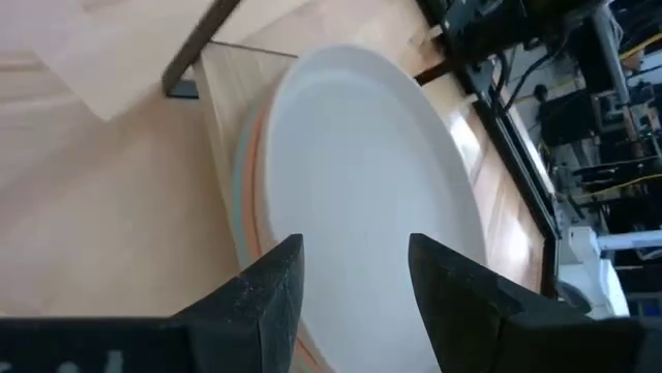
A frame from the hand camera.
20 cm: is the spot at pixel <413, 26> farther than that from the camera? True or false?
True.
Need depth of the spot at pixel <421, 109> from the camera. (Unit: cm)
23.5 cm.
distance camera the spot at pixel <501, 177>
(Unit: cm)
49.3 cm.
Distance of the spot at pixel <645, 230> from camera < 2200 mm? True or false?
False.
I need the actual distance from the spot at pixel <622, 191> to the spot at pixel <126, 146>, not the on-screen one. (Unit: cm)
412.5 cm.
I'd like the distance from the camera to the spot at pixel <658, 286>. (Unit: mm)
3066 mm.
